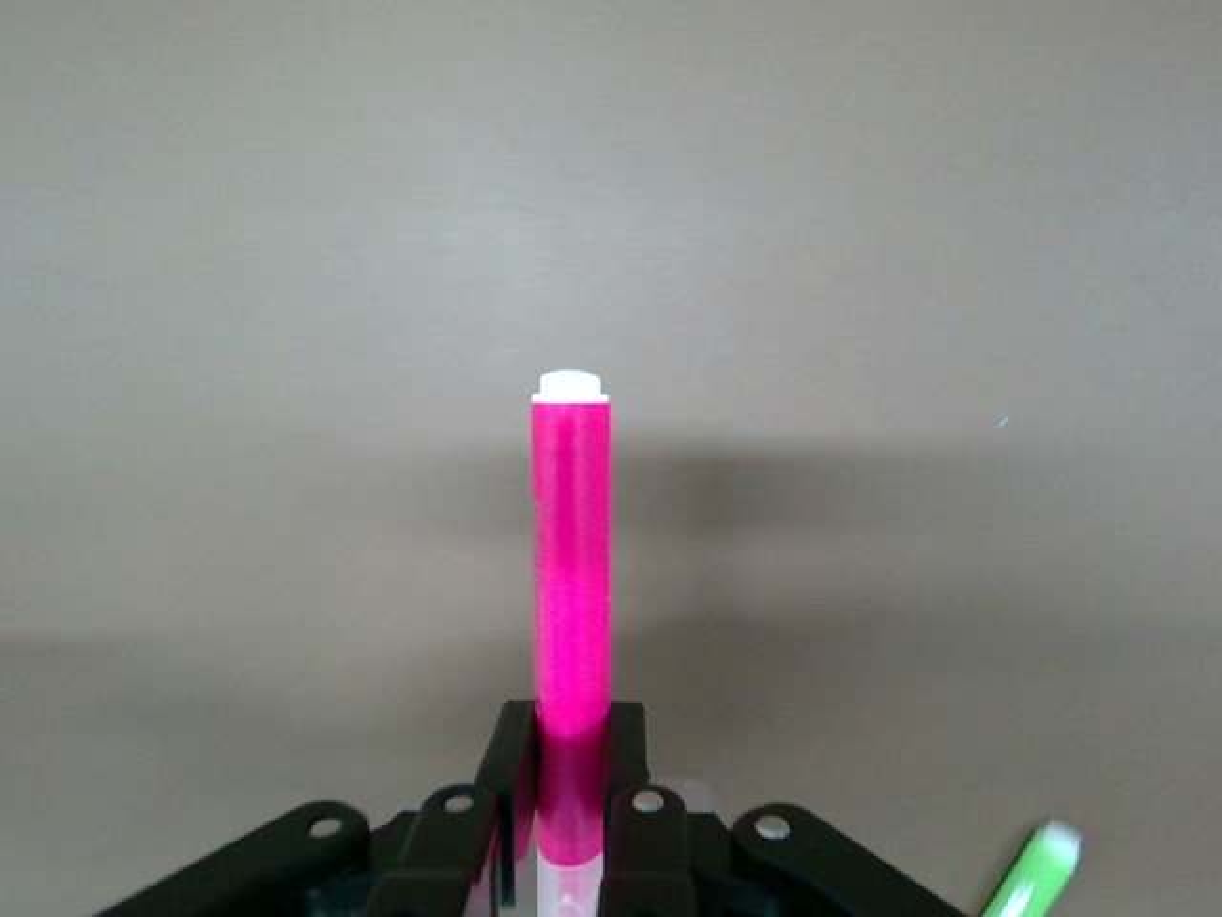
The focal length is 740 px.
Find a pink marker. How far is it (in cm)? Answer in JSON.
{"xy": [569, 409], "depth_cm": 12.7}
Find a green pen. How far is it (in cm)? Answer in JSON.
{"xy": [1041, 870], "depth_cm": 26.6}
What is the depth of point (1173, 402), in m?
0.253
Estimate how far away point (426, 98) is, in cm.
24.4
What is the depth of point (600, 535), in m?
0.133
